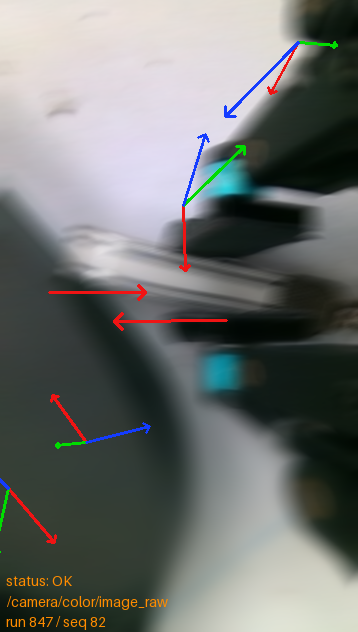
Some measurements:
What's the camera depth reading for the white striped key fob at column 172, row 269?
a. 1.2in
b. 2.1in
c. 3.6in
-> c.
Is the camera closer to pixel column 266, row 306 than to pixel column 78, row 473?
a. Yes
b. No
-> a.
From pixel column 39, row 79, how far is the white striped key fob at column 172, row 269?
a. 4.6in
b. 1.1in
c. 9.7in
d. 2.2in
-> a.
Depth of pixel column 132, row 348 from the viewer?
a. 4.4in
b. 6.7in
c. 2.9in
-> a.
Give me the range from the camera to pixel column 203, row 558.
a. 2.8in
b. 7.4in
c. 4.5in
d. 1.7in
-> c.
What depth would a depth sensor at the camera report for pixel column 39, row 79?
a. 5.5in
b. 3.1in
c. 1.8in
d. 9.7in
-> a.
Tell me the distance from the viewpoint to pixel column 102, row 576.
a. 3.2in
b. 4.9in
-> b.
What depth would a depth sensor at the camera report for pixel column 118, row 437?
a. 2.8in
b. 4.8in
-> b.
